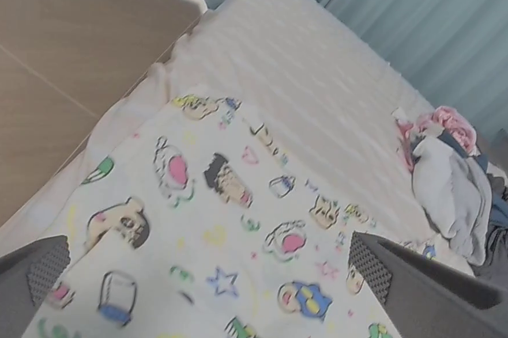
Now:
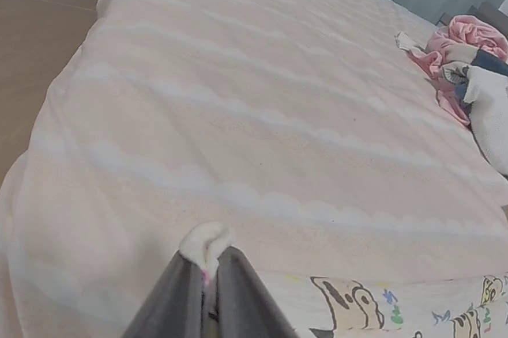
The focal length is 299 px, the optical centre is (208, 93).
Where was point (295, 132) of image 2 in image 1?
[285, 101]
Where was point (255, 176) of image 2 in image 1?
[259, 101]
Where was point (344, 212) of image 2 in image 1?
[292, 134]
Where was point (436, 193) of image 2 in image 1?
[352, 168]
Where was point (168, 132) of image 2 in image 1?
[231, 72]
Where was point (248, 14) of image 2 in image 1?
[289, 50]
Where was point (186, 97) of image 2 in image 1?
[242, 66]
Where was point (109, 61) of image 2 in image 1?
[214, 40]
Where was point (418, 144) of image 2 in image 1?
[357, 148]
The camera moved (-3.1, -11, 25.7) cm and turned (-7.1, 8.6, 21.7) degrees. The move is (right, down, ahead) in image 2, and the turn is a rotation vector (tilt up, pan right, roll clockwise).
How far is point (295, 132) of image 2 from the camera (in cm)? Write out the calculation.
In image 1: (285, 101)
Lens distortion: small
Corrected for the turn = (285, 101) rotated by (7.1, -8.6, -21.7) degrees = (231, 45)
Parallax in y = 45 - 132 = -87 px
Pixels from centre = 45 - 93 = -48 px
Depth = (focal length * move down - pixels from centre * move ahead) / parallax = (299 * (-11) - (-48) * 25.7) / (-87) = (-3289 - (-1233.6)) / (-87) = -2055.4 / (-87) = 23.6 cm
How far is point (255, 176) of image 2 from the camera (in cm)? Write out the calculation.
In image 1: (259, 101)
Lens distortion: small
Corrected for the turn = (259, 101) rotated by (7.1, -8.6, -21.7) degrees = (207, 54)
Parallax in y = 54 - 176 = -122 px
Pixels from centre = 54 - 93 = -39 px
Depth = (focal length * move down - pixels from centre * move ahead) / parallax = (299 * (-11) - (-39) * 25.7) / (-122) = (-3289 - (-1002.3)) / (-122) = -2286.7 / (-122) = 18.7 cm
